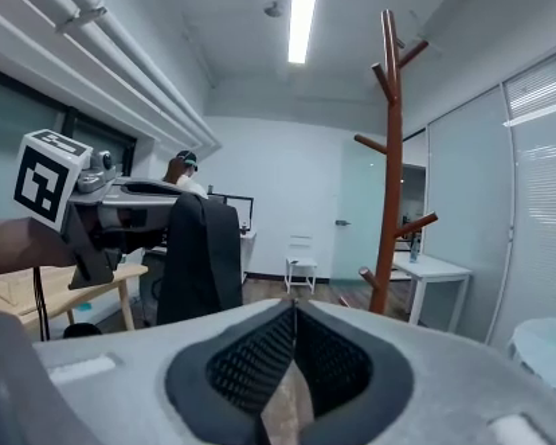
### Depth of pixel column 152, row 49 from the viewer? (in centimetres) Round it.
147 cm.

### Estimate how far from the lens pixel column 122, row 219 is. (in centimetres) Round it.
17 cm.

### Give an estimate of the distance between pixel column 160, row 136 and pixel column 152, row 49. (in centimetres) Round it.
100 cm.

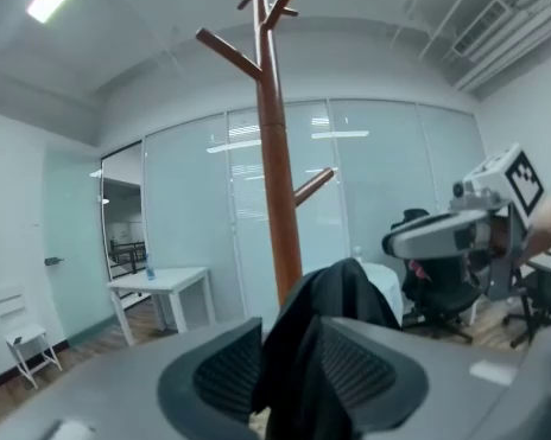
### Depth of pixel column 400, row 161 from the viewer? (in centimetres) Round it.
164 cm.

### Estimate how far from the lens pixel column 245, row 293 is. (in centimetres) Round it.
177 cm.

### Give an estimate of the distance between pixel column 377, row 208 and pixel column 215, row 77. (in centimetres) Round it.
241 cm.

